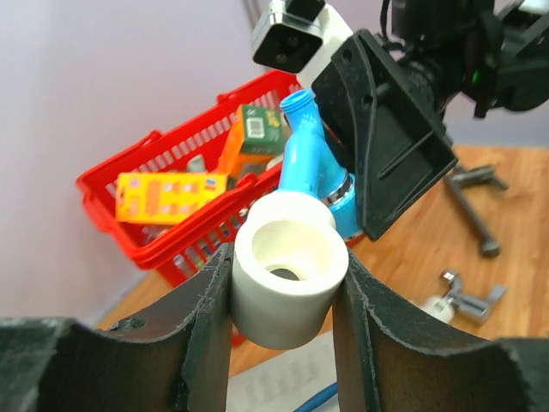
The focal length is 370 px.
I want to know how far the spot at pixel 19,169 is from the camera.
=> It's about 0.588 m away.
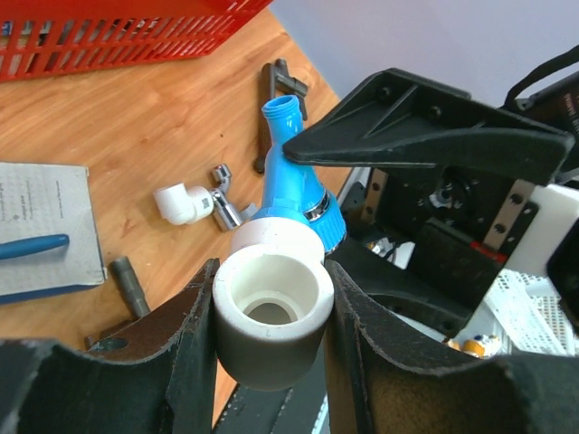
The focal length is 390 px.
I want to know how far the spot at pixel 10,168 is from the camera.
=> It's about 0.320 m away.
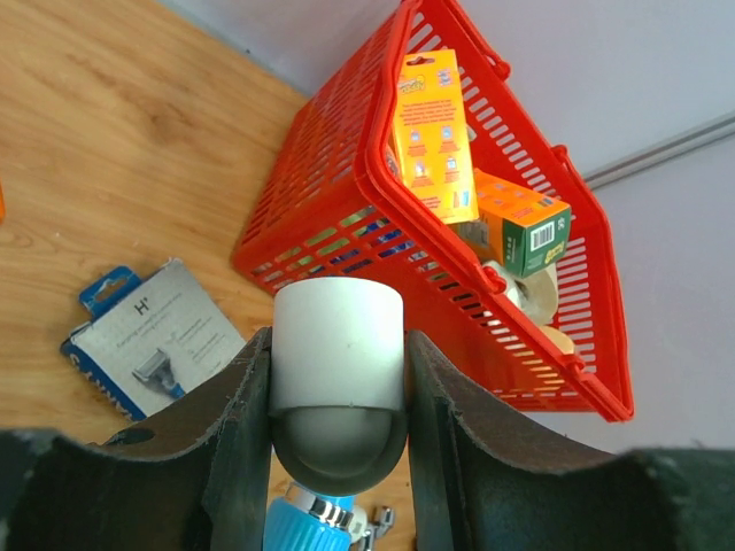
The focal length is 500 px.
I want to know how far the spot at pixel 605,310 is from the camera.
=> It's about 0.637 m away.
